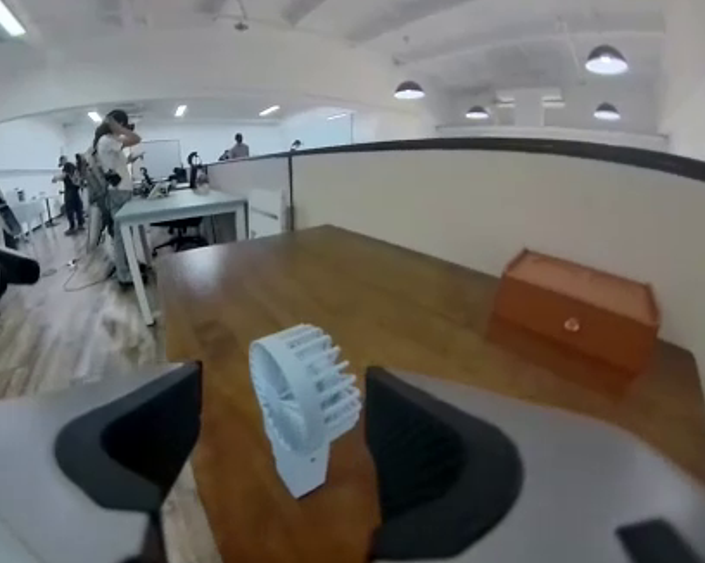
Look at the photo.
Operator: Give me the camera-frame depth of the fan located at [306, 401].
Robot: 5.1 inches.
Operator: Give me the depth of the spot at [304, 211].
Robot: 40.5 inches.
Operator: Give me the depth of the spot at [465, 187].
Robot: 21.4 inches.
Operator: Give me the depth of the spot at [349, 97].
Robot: 167.1 inches.
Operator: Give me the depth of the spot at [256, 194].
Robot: 44.6 inches.
